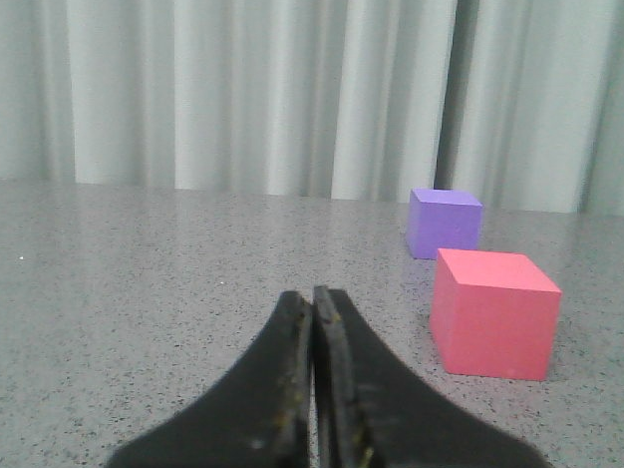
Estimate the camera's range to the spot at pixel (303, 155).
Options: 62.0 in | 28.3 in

28.3 in

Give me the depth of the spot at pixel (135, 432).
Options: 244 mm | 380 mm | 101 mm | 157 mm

244 mm

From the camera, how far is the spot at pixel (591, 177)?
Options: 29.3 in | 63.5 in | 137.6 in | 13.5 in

29.3 in

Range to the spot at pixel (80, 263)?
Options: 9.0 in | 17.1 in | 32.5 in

17.1 in

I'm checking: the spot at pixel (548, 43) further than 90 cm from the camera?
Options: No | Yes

No

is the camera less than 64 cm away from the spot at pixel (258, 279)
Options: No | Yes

Yes

